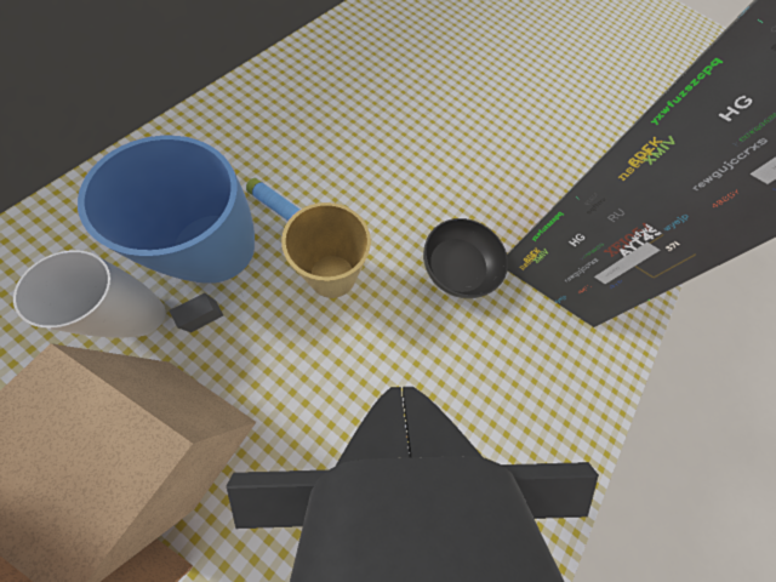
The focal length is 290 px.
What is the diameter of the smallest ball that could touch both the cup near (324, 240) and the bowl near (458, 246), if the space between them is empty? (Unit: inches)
2.6
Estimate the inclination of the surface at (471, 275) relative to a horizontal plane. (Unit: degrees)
0
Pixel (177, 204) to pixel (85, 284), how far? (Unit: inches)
4.1
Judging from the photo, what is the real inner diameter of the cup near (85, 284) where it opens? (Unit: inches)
2.1
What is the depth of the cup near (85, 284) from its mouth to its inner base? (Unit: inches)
3.2
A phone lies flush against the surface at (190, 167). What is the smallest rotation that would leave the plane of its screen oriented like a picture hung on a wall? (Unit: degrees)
5
